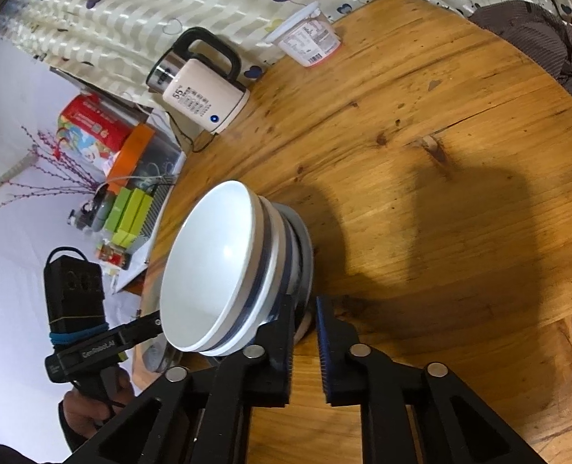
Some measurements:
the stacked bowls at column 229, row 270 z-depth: 0.18 meters.
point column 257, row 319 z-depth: 0.12 meters.
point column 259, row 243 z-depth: 0.12 meters.
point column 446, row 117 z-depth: 0.15 meters.
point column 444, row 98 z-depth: 0.15 meters.
